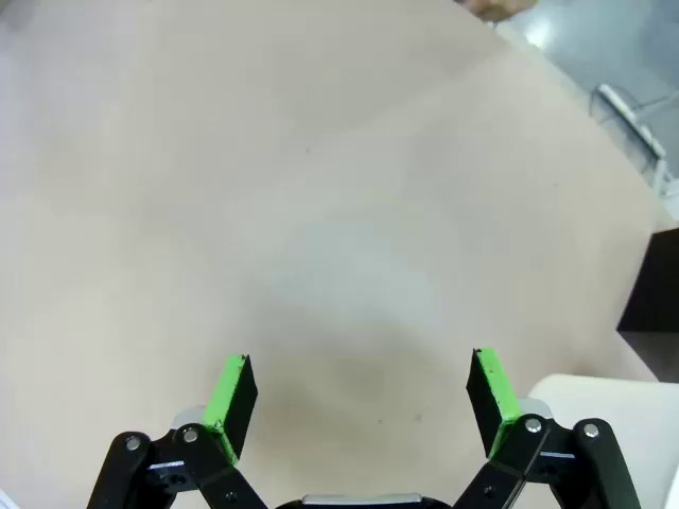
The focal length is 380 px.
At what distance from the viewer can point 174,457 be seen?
0.280 feet

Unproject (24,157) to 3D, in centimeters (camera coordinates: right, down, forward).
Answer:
(-25.4, -8.5, 22.8)

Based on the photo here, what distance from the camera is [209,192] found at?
0.801ft

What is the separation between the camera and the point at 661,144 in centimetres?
132.5

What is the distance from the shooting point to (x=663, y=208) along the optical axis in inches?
11.52

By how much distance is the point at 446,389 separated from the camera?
0.251 m

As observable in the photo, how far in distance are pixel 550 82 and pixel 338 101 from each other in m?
0.197

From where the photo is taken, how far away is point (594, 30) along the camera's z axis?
4.410 ft

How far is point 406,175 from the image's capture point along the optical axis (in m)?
0.261

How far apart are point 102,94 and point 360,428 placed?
312 millimetres

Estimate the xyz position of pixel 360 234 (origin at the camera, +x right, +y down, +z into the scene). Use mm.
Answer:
(13, -18, 253)

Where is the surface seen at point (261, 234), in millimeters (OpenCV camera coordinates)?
(-51, -18, 246)

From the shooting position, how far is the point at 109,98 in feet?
0.790

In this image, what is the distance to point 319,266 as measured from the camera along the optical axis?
249 mm

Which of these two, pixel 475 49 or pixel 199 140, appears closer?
pixel 199 140

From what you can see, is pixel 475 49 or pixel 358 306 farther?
pixel 475 49

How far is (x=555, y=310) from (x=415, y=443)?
0.481 ft

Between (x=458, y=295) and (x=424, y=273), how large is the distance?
0.096ft

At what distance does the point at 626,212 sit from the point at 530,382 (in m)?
0.183

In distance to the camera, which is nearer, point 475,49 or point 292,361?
point 292,361

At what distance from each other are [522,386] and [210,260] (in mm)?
240
